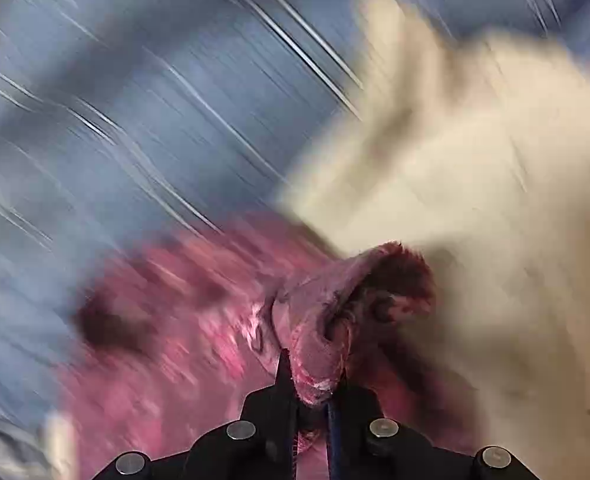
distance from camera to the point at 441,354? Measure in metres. Estimated at 0.169m.
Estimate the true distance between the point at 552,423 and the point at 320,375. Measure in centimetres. I'd say 12.7cm.
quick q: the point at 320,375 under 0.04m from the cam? Nope.
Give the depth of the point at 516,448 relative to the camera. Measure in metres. About 0.127m from the camera.
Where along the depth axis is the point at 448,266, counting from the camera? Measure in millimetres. Somewhere near 176mm.
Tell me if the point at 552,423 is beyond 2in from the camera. Yep.
